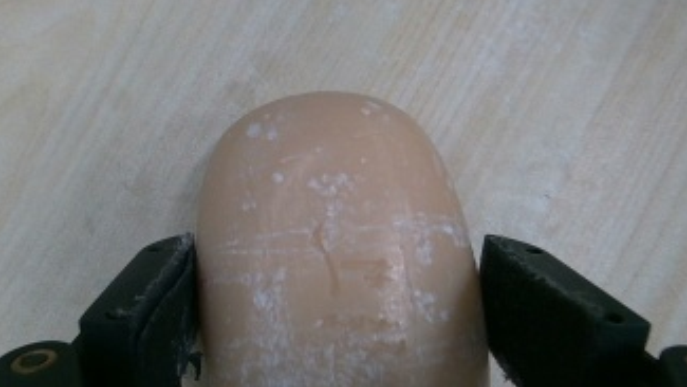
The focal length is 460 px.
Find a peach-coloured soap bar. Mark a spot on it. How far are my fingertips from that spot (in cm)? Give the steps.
Where the fingertips would meet: pixel (337, 267), depth ~ 11.4 cm
Peach-coloured soap bar: pixel (343, 328), depth ~ 7.3 cm
Forward = object depth - fingertip depth = 7.3 - 11.4 = -4.1 cm
Right of the fingertips ~ -0.2 cm
Down from the fingertips ~ 0.7 cm
Total distance = sqrt(forward**2 + right**2 + down**2) = sqrt((-4.1)**2 + (-0.2)**2 + 0.7**2) = 4.2 cm
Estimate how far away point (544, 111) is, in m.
0.121
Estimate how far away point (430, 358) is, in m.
0.073
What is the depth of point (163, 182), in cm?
11.5
